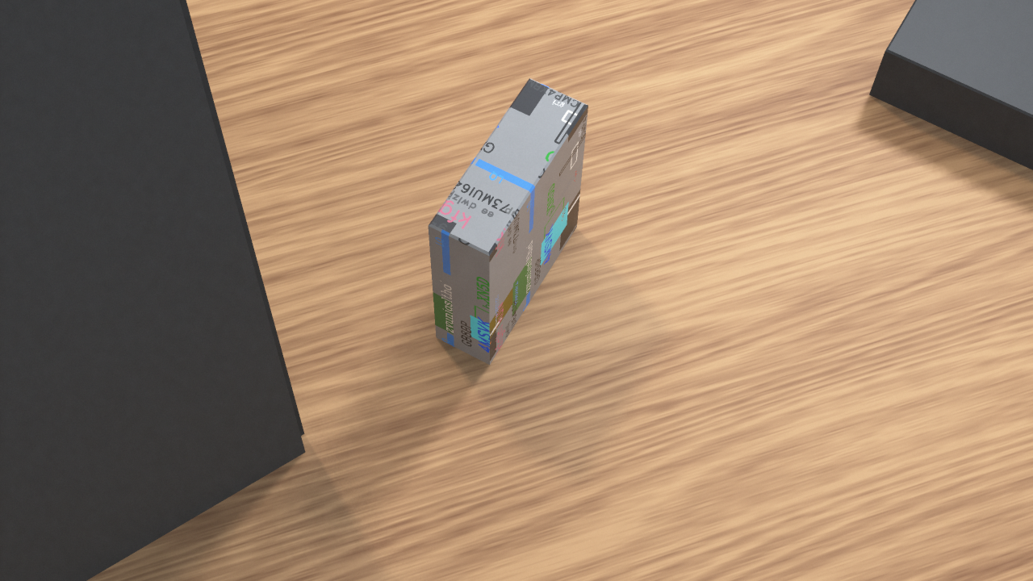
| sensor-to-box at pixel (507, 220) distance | 53 cm. |
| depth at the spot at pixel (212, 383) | 50 cm. |
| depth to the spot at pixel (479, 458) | 58 cm. |
